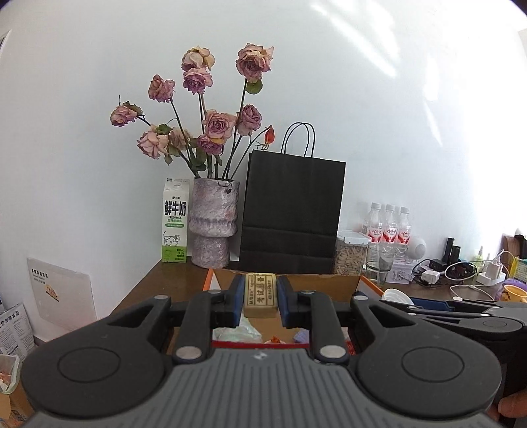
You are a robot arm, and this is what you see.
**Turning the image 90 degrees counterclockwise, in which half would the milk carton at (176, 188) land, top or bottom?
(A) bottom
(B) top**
(A)

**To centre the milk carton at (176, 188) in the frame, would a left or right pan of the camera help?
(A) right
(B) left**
(B)

